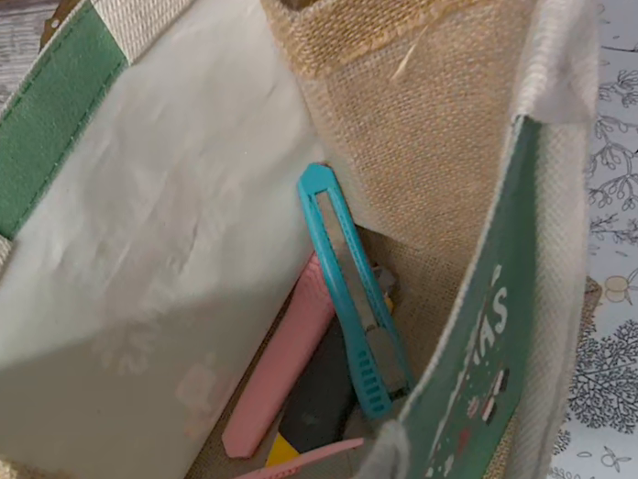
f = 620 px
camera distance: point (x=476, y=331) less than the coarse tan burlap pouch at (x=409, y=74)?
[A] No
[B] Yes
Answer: [B]
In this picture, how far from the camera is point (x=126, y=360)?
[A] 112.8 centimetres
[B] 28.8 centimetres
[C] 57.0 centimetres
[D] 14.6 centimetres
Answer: [B]
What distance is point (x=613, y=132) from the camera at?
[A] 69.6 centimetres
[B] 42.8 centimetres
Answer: [B]
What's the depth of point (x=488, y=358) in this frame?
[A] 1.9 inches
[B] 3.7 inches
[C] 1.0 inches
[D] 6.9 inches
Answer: [D]
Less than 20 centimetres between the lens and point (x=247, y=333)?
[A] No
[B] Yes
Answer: [A]
